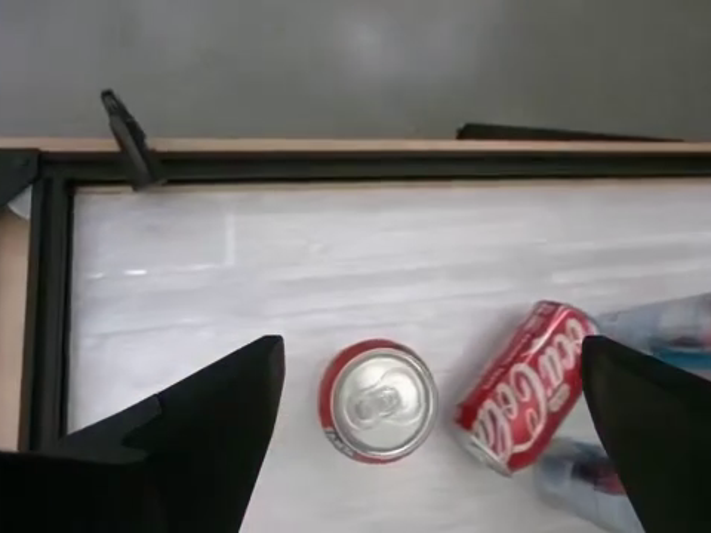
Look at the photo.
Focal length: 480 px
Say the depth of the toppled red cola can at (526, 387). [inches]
about 12.3 inches

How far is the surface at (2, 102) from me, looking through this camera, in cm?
about 124.0 centimetres

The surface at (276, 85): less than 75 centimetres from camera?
no

